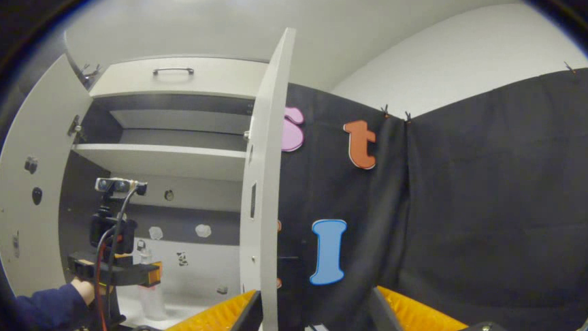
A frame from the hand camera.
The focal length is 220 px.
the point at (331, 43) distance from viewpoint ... 165.8 cm
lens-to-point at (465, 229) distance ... 65.1 cm
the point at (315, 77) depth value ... 216.4 cm
